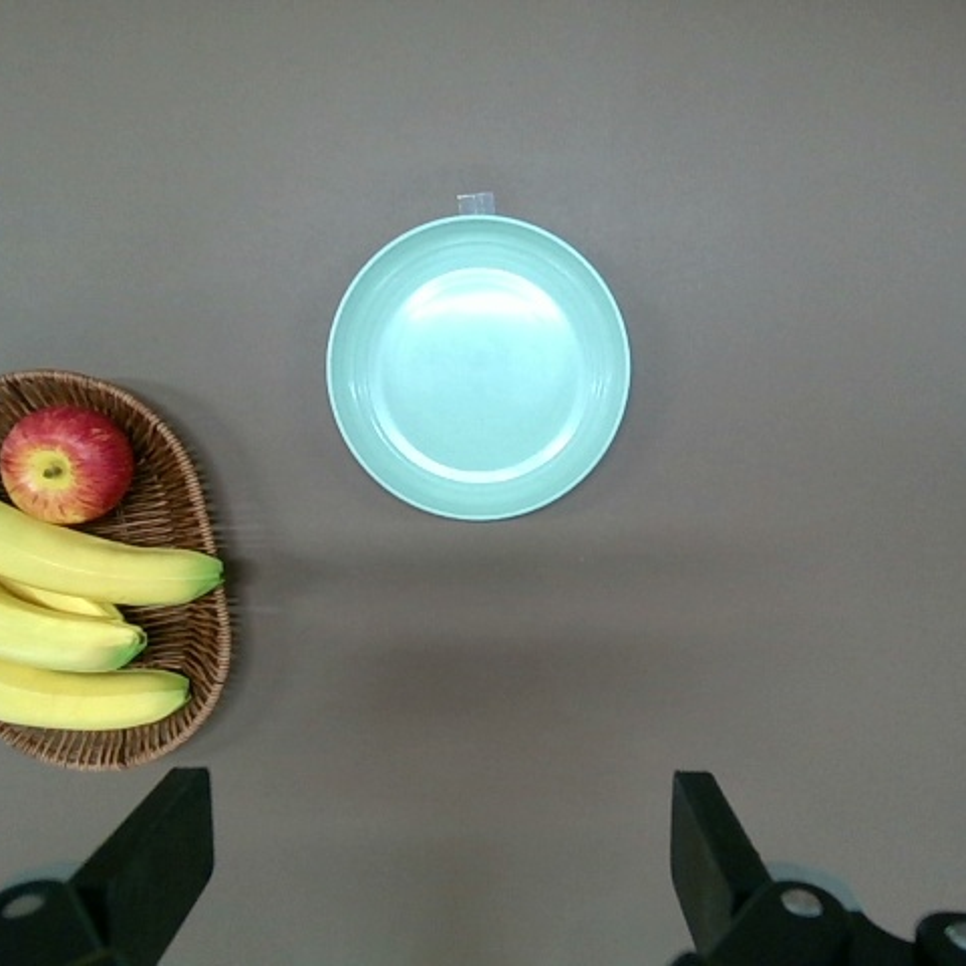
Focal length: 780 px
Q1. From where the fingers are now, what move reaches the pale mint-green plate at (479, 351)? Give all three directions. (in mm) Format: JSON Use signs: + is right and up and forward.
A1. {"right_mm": 1, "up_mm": 124, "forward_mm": 372}

